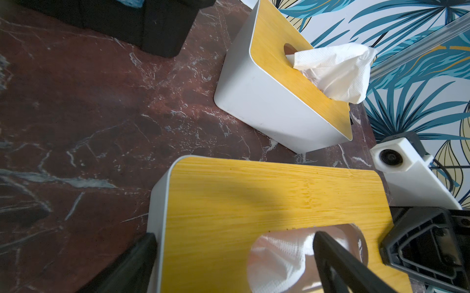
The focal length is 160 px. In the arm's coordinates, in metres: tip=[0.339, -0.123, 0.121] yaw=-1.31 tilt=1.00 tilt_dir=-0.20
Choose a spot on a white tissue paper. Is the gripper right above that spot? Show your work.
White tissue paper: at (335, 67)
Where the gripper would land: (231, 238)
Error right in the image ≈ 0.137 m
Error up in the image ≈ 0.176 m
Image right, in the arm's axes = (cos(yaw), sin(yaw)) = (cos(-1.31), sin(-1.31)) = (0.258, -0.966)
Image up, in the arm's axes = (-sin(yaw), cos(yaw)) = (0.966, 0.258)
Move = error right * image right + error up * image up = 0.137 * (0.258, -0.966) + 0.176 * (0.966, 0.258) = (0.205, -0.087) m
Target = tip + move = (0.339, -0.123) + (0.205, -0.087) = (0.544, -0.210) m
Distance to move = sqrt(0.205^2 + (-0.087)^2) = 0.223 m
Lined up (within 0.02 m)? 0.223 >= 0.02, so no
